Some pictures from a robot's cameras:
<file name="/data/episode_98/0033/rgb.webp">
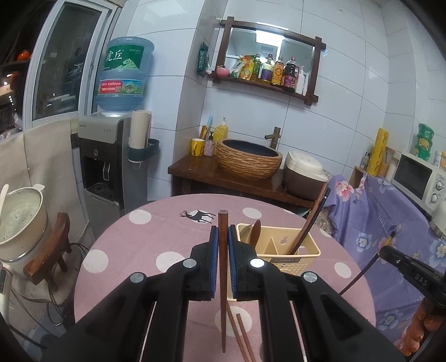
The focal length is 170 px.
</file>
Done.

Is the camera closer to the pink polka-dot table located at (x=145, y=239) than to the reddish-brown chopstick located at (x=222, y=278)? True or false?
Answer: False.
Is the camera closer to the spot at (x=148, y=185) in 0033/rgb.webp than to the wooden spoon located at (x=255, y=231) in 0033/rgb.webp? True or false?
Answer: False.
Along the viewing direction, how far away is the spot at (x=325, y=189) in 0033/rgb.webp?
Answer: 28.4 cm.
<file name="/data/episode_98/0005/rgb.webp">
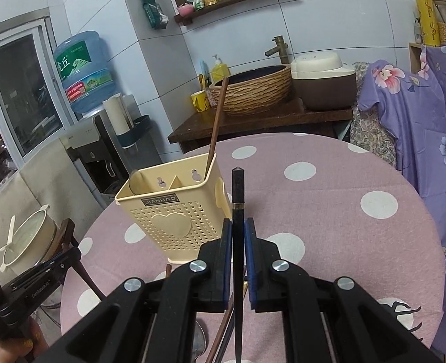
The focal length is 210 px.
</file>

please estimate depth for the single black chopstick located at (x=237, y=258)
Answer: 12.0 cm.
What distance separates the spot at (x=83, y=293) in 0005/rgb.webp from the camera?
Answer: 32.7 cm.
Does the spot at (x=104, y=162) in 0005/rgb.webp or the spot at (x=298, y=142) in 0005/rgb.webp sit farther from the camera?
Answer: The spot at (x=104, y=162) in 0005/rgb.webp.
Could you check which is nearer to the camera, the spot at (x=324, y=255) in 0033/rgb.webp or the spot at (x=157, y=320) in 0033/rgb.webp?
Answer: The spot at (x=157, y=320) in 0033/rgb.webp.
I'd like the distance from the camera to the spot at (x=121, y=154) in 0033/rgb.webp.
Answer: 66.5 cm.
